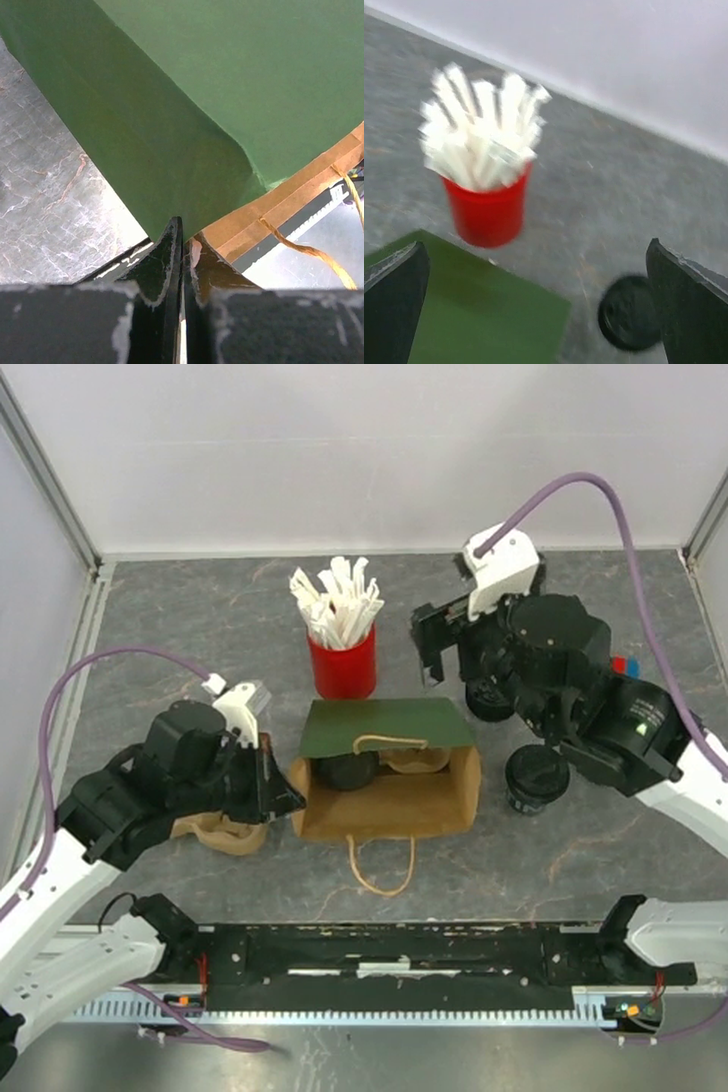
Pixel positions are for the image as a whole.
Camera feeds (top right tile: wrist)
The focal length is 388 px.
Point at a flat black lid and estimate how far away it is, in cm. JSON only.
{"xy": [629, 312], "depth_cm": 48.8}
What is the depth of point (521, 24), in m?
0.68
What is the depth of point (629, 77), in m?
0.67
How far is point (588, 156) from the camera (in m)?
0.66
